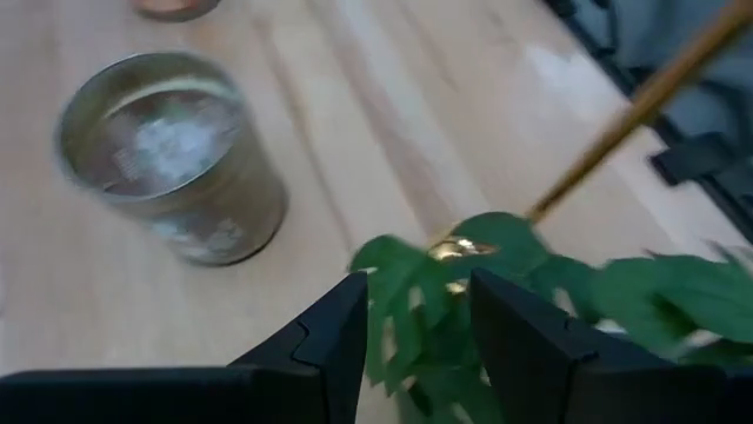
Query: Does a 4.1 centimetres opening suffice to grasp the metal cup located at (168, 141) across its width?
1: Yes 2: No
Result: 2
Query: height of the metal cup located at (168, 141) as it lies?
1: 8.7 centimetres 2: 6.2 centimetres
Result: 1
